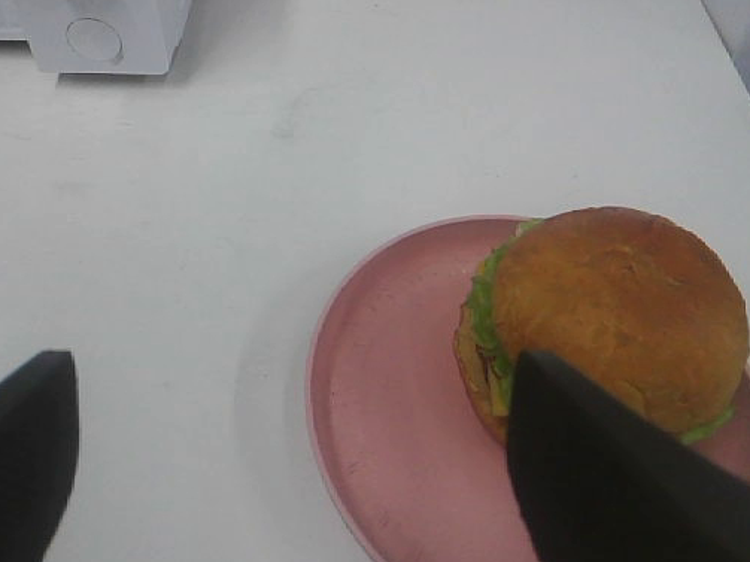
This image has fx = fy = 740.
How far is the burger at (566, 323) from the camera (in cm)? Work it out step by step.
Real size: about 12.4 cm
Opposite edges: (460, 322), (748, 327)
Apparent size = sqrt((748 - 460)^2 + (327 - 322)^2) = 288 px
Distance = focal length * real size / apparent size = 740 * 12.4 / 288 = 31.9 cm
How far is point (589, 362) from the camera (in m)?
0.29
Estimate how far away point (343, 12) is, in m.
0.59
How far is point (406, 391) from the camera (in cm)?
38.0
